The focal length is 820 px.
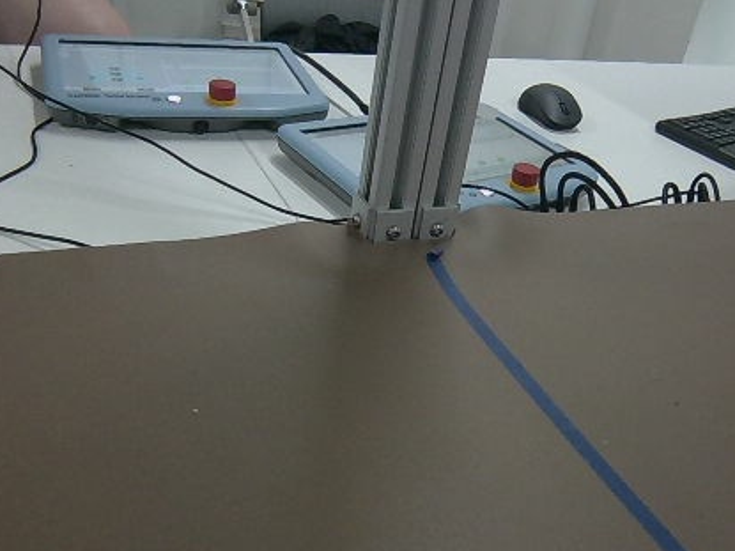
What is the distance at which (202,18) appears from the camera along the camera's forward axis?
2.231 metres

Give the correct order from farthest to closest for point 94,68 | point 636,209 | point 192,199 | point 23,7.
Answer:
1. point 23,7
2. point 94,68
3. point 192,199
4. point 636,209

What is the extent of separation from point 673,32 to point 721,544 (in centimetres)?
213.1

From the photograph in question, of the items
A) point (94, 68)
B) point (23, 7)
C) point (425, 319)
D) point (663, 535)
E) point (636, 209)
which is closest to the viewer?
point (663, 535)

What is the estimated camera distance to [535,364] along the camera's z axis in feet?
1.490

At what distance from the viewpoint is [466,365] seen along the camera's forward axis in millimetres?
445

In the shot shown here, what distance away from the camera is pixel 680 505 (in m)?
0.371

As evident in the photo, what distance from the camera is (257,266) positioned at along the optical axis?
504mm

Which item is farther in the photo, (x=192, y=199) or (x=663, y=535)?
(x=192, y=199)

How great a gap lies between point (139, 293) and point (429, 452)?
0.190 metres

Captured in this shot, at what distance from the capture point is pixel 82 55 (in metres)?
0.971

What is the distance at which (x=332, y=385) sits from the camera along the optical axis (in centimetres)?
41.7

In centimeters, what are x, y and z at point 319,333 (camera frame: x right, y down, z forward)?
(-2.6, 3.2, 45.3)

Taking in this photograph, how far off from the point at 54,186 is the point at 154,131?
0.153 meters

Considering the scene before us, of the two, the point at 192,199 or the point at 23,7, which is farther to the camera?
the point at 23,7

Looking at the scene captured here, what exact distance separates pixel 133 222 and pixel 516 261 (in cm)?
35.2

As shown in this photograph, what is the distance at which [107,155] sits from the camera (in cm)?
83.6

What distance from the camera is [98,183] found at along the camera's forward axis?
0.785 metres

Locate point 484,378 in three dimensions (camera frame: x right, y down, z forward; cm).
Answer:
(6.3, 5.5, 43.7)

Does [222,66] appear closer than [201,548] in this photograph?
No

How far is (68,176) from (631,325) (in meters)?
0.537

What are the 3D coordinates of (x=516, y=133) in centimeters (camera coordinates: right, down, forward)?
(17.4, -16.6, 96.0)

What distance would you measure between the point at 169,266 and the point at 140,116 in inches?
16.70
